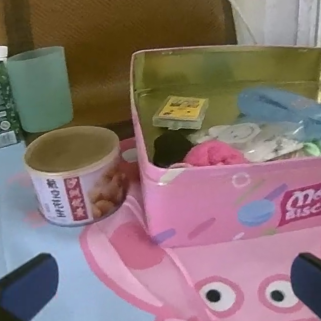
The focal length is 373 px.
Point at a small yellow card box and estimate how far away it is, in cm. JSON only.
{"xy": [181, 112], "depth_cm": 42.1}
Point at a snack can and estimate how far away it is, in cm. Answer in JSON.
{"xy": [75, 179], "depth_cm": 27.2}
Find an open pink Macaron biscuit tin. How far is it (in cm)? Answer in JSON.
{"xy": [316, 199], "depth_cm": 26.6}
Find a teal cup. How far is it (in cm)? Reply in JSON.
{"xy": [40, 89], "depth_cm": 42.9}
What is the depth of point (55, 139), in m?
0.314
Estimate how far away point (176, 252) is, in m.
0.265
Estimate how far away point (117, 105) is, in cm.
52.5
